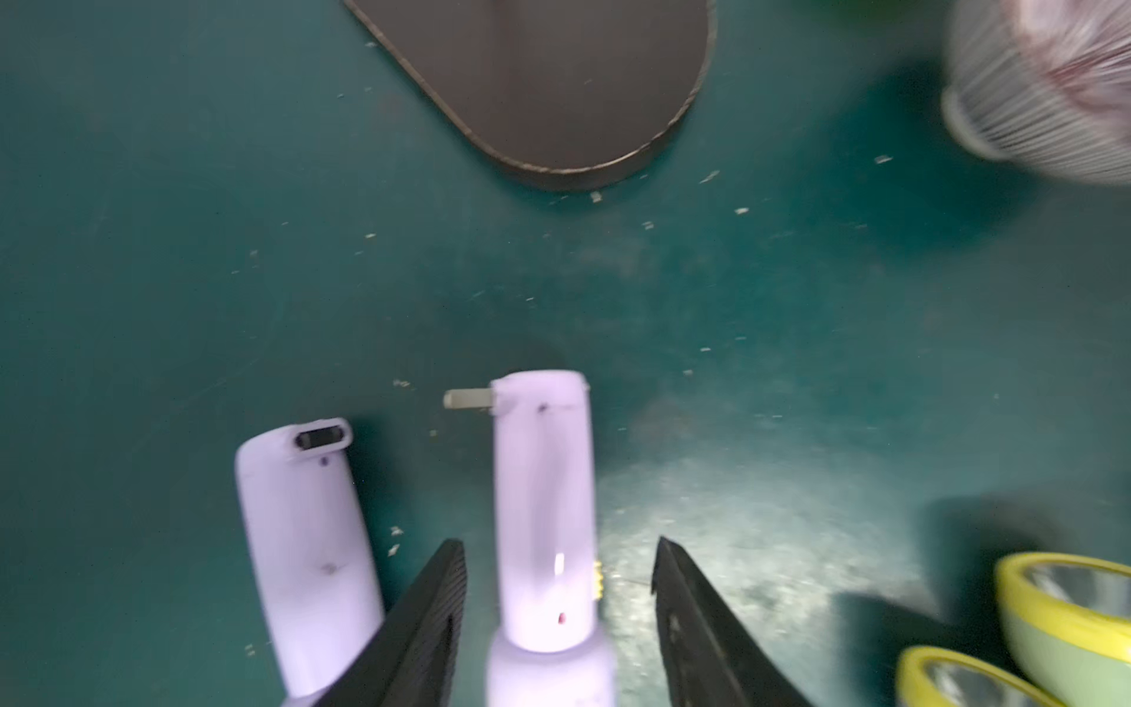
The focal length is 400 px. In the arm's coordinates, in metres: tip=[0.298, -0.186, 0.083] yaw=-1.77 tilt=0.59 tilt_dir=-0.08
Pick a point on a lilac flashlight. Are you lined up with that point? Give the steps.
Lilac flashlight: at (545, 488)
Spot straight below the gripper: (568, 516)
Error right in the picture ≈ -0.007 m
Error up in the picture ≈ 0.009 m
Picture right, in the arm's axes = (cos(yaw), sin(yaw)) = (cos(-1.77), sin(-1.77)) = (-0.198, -0.980)
Picture up, in the arm's axes = (-sin(yaw), cos(yaw)) = (0.980, -0.198)
Move = error right × picture right + error up × picture up = -0.007 × (-0.198, -0.980) + 0.009 × (0.980, -0.198) = (0.010, 0.005) m
Target = tip + move = (0.298, -0.186) + (0.010, 0.005) = (0.308, -0.181) m
Distance to move = √(0.010² + 0.005²) = 0.011 m
Lined up (within 0.02 m)? 0.011 < 0.02, so yes
